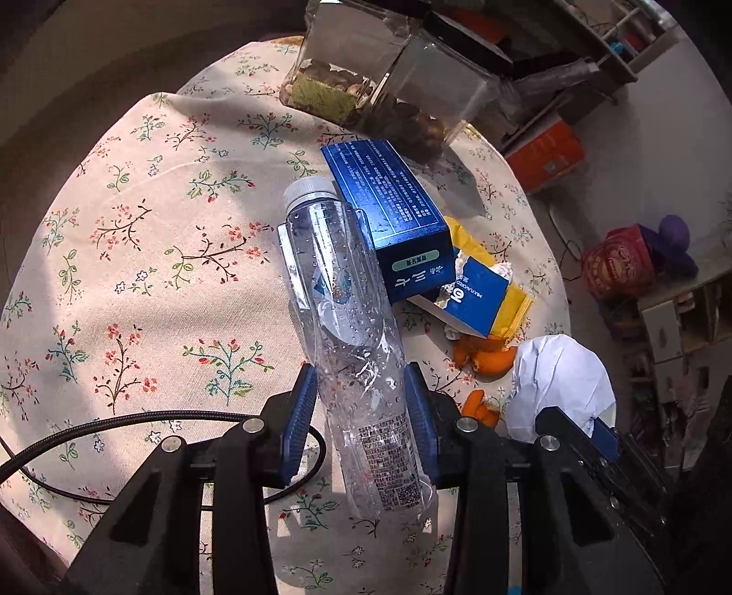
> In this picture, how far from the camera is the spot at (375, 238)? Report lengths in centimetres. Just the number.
16.5
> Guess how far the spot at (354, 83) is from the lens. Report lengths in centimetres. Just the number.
23.6
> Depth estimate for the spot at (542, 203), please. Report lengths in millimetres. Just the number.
960
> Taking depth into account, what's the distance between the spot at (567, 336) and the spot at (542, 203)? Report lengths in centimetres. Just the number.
113.0
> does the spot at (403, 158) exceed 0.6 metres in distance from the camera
no
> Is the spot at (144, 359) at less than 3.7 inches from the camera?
no
